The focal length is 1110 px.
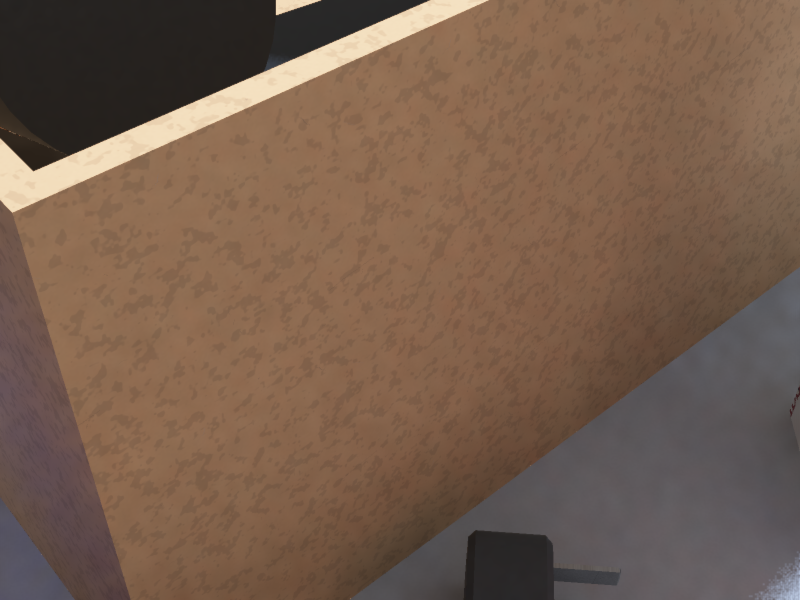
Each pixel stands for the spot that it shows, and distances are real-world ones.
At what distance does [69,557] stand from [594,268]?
0.156 metres

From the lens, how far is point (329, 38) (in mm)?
374

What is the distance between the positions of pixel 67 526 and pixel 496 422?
0.388 feet

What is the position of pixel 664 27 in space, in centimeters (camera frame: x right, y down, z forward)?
(6.1, -6.3, 25.8)

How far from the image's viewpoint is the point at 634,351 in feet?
1.147

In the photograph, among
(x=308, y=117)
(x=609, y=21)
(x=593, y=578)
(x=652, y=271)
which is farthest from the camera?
(x=652, y=271)

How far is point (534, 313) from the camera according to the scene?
0.291 metres

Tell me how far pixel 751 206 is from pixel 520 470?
110mm

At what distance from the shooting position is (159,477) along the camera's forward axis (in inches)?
8.76

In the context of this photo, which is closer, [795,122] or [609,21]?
[609,21]

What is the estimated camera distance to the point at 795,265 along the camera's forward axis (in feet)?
1.333

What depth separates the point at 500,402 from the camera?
1.004ft

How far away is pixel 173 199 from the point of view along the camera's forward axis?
18.4cm

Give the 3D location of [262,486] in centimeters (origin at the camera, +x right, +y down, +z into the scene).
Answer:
(-3.1, 4.2, 24.9)

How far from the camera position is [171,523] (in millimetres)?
234

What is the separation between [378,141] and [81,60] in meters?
0.083

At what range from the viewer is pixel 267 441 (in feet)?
0.790

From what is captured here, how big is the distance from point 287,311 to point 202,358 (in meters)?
0.020

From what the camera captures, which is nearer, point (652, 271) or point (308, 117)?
point (308, 117)

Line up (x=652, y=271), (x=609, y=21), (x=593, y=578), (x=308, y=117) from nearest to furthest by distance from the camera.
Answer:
(x=308, y=117) → (x=609, y=21) → (x=593, y=578) → (x=652, y=271)

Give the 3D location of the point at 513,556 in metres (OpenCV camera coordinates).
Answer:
(0.029, 0.066, 0.287)

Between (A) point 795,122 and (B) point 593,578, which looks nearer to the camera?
(B) point 593,578

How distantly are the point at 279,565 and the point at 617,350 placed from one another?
12.7 centimetres
